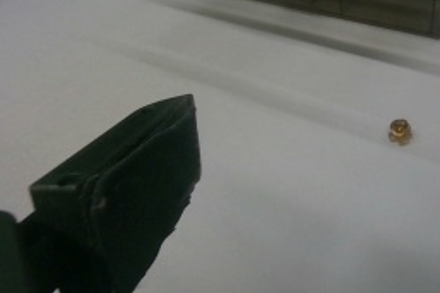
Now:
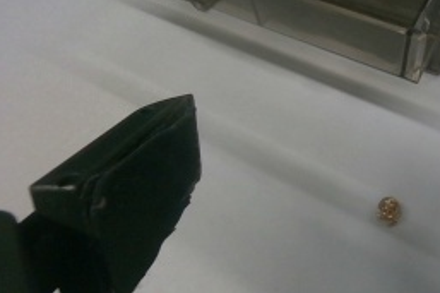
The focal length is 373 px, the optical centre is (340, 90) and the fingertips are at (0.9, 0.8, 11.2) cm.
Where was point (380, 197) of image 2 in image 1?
[392, 120]
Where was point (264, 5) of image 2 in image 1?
out of view
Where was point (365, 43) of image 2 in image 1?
out of view
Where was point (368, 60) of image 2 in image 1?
out of view
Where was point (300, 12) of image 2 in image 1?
out of view
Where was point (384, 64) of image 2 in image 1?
out of view
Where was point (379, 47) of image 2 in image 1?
out of view
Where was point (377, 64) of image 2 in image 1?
out of view
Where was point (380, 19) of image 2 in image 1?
out of view
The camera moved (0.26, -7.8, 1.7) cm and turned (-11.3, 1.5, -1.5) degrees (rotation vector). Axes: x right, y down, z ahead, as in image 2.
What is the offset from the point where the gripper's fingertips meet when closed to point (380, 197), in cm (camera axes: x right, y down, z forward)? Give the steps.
Match in image 1: (392, 120)
Lens distortion: small
With the camera's turn undone = (392, 120) rotated by (11.3, -1.5, 1.5) degrees = (382, 47)
Shift in y = 47 - 197 = -150 px
Pixels from centre = 47 - 90 = -43 px
Depth = (focal length × move down - pixels from centre × move ahead) / shift = (373 × (-7.8) - (-43) × 1.7) / (-150) = (-2909.4 - (-73.1)) / (-150) = -2836.3 / (-150) = 18.9 cm
Right of the camera = (x - centre x) × depth / focal length = (380 - 340) × 18.9 / 373 = 2.0 cm
Down from the camera = (y - centre y) × depth / focal length = (197 - 90) × 18.9 / 373 = 5.4 cm
From the fingertips = (right, down, depth) - fingertips = (2.0, 5.4, 18.9) - (0.9, 0.8, 11.2) = (1.1, 4.6, 7.7) cm
Would the fingertips close on that exact spot? no
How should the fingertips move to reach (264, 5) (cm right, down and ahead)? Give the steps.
Match in image 1: out of view, so can't triangulate
Estimated depth ≈ 16.2 cm
Right of the camera = (x - centre x) × depth / focal length = (264 - 340) × 16.2 / 373 = -3.3 cm
Down from the camera = (y - centre y) × depth / focal length = (5 - 90) × 16.2 / 373 = -3.7 cm
From the fingertips = (right, down, depth) - fingertips = (-3.3, -3.7, 16.2) - (0.9, 0.8, 11.2) = (-4.2, -4.5, 5.0) cm
Would the fingertips close on that exact spot? no
